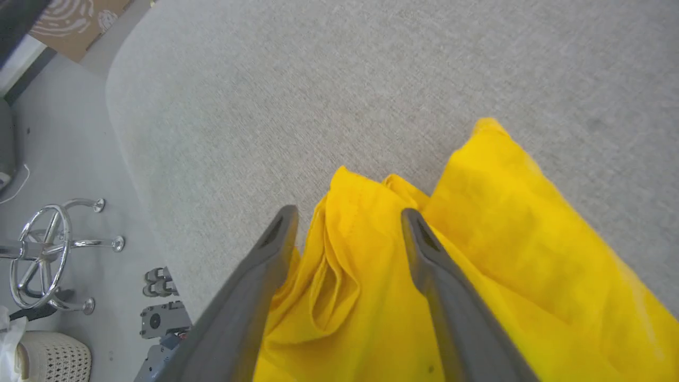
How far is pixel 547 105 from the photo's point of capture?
4.84 inches

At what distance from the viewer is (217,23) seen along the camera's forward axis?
0.239 meters

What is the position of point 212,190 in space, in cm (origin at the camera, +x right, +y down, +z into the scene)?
(-9.2, -0.1, 19.0)

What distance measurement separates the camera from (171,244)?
197mm

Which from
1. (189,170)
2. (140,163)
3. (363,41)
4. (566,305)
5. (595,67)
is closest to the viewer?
(566,305)

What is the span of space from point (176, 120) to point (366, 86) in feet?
0.563

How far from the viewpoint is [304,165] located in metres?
0.162

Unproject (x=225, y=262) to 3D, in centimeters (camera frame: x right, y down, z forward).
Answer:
(-7.5, 4.7, 17.2)

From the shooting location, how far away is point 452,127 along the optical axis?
13.5cm

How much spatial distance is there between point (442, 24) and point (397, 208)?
118 mm

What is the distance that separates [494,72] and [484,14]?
0.041m

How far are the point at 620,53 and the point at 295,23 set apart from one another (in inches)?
7.80

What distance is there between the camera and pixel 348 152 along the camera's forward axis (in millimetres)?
152

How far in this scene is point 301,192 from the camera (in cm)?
15.8

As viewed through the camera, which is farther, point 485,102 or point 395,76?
point 395,76

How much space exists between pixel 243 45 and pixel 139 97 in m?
0.134

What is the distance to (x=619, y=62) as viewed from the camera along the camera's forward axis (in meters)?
0.118

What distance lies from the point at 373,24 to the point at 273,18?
90mm

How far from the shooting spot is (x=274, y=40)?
0.661ft

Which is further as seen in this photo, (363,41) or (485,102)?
(363,41)

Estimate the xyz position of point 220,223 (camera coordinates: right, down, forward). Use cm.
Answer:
(-8.2, 2.2, 18.1)

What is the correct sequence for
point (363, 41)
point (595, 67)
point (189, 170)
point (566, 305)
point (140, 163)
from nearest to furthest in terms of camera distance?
point (566, 305), point (595, 67), point (363, 41), point (189, 170), point (140, 163)

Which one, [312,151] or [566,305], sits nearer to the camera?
[566,305]
